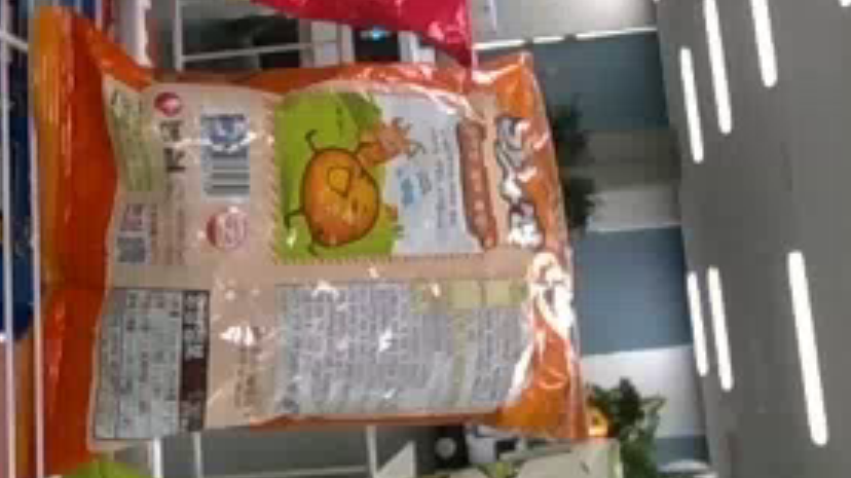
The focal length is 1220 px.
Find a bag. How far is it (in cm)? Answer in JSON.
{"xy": [306, 245], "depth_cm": 45.4}
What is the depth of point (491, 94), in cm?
53.3
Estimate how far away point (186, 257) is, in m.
0.432
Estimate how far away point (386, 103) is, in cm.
49.0
